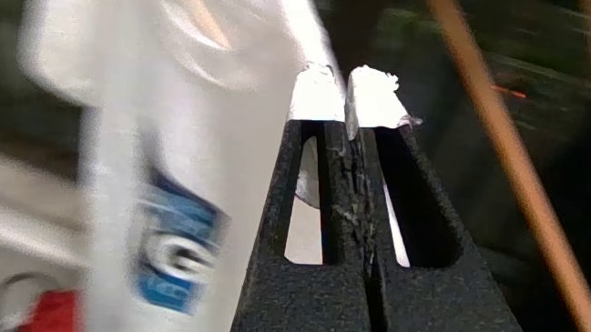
farther item, the spot at (157, 2) vs the spot at (483, 170): the spot at (483, 170)
farther item, the spot at (23, 240) vs the spot at (112, 220): the spot at (23, 240)
farther item, the spot at (175, 84) vs the spot at (53, 151): the spot at (53, 151)
the spot at (208, 134) camera distance: 33.4 centimeters
d(the spot at (483, 170), the spot at (157, 2)): 85.7 centimeters
d(the spot at (175, 84), the spot at (53, 151)): 115.1 centimeters
